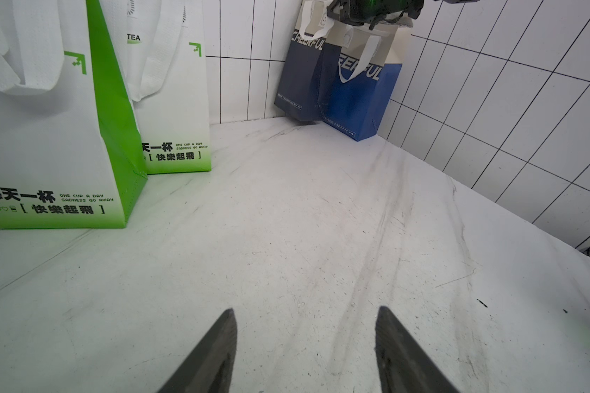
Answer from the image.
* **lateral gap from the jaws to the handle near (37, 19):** Left 189 millimeters.
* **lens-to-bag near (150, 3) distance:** 276 millimeters.
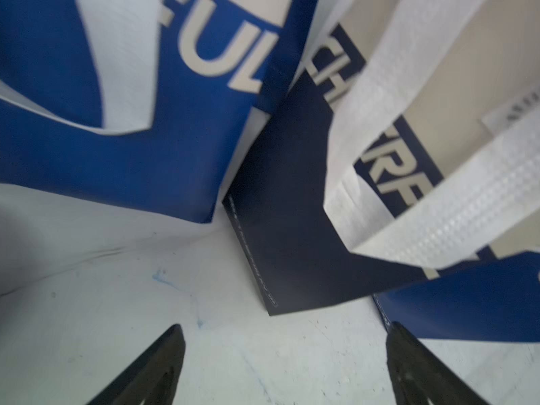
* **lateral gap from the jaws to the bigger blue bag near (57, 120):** Left 97 millimeters.
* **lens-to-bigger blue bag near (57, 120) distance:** 100 millimeters.
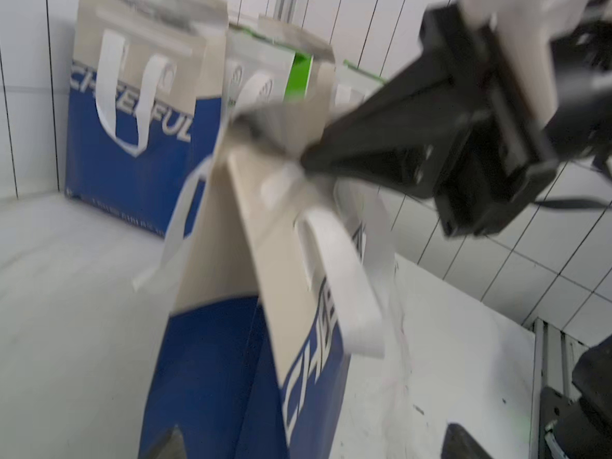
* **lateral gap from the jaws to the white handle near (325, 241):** Right 13 millimeters.
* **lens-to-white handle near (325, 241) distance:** 172 millimeters.
